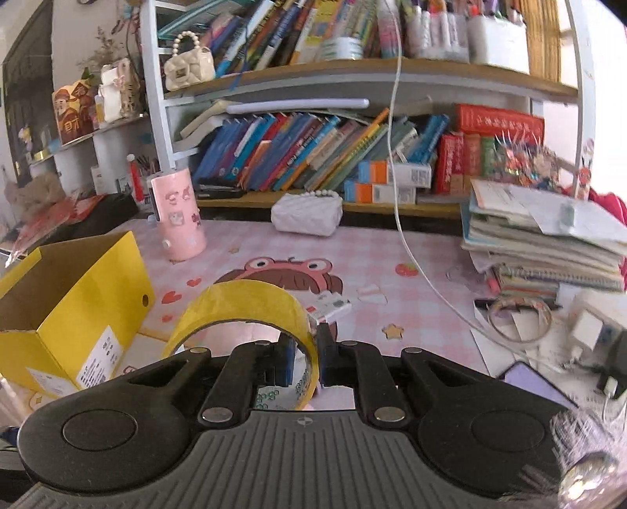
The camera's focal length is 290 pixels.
does the camera sit more than 9.1 in from the yellow tape roll at <243, 309>

No.

Is the surface at <327, 205> further back in the scene than the surface at <287, 174>?

No.

Need depth of the surface at <203, 143> from the camera. Answer in inches.

27 in.

Determine the distance from the surface at <449, 74> to the yellow tape roll at <243, 309>. Answer in inches.

23 in.

Work out whether the surface at <449, 74> or the surface at <131, 49> is the more distant one.

The surface at <131, 49>.

